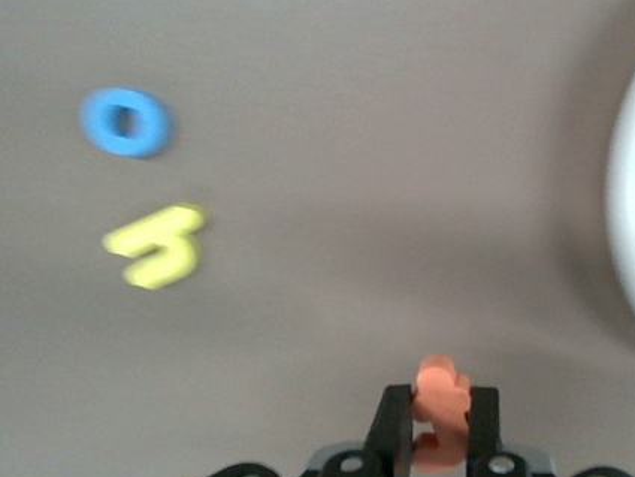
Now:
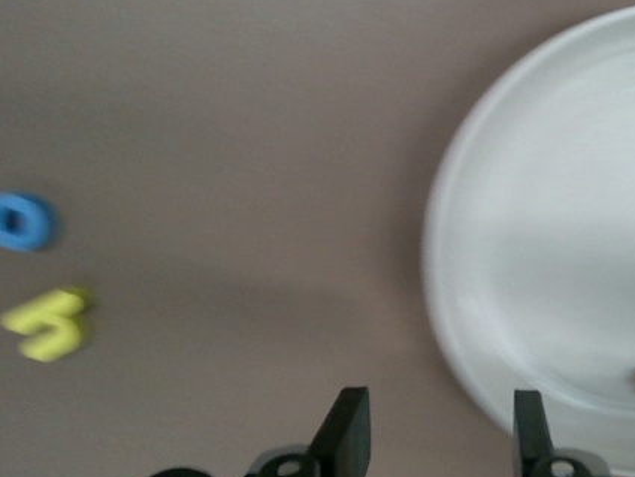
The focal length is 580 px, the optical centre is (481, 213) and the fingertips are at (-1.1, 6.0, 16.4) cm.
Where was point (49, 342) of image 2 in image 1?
[158, 267]
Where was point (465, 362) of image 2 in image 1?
out of view
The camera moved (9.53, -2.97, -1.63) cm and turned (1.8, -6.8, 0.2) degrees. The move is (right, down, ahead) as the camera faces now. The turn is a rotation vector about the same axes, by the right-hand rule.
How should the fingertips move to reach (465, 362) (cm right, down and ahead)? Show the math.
In image 1: out of view, so can't triangulate
Estimated depth ≈ 24.5 cm
Right of the camera = (x - centre x) × depth / focal length = (465 - 481) × 24.5 / 580 = -0.7 cm
Down from the camera = (y - centre y) × depth / focal length = (362 - 213) × 24.5 / 580 = 6.3 cm
From the fingertips = (right, down, depth) - fingertips = (-0.7, 6.3, 24.5) - (-1.1, 6.0, 16.4) = (0.4, 0.3, 8.1) cm
Is that point where the fingertips would close? no
